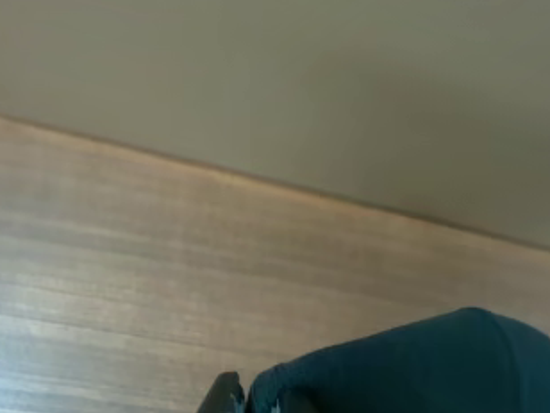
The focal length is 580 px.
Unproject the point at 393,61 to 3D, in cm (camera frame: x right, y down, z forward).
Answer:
(8.5, -10.4, 41.6)

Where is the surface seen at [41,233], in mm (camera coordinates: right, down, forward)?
(-209, 24, 516)

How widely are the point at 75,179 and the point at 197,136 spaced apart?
124mm

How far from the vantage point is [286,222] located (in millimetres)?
571

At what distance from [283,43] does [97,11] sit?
13.8cm

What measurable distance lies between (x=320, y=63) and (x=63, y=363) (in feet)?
1.021

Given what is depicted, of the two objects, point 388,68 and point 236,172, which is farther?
point 236,172

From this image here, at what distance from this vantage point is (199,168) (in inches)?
22.89

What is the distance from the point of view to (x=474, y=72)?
1.353 ft

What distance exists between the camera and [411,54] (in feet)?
1.333

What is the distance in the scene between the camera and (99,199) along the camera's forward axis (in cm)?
54.3

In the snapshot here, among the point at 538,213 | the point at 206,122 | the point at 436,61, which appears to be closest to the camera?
the point at 436,61

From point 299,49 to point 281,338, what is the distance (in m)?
0.248

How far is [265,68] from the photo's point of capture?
1.456ft

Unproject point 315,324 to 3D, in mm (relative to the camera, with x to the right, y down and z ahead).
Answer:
(36, 106, 525)

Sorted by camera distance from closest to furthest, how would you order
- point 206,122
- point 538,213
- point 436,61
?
1. point 436,61
2. point 206,122
3. point 538,213

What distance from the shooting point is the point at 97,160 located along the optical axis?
22.17 inches

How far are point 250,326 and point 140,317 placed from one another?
3.78 inches

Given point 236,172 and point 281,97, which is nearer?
point 281,97

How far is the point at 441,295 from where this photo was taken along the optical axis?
1.853 ft

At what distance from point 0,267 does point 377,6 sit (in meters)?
0.372

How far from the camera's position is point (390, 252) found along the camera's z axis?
0.577 metres

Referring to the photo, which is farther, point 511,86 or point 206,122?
point 206,122
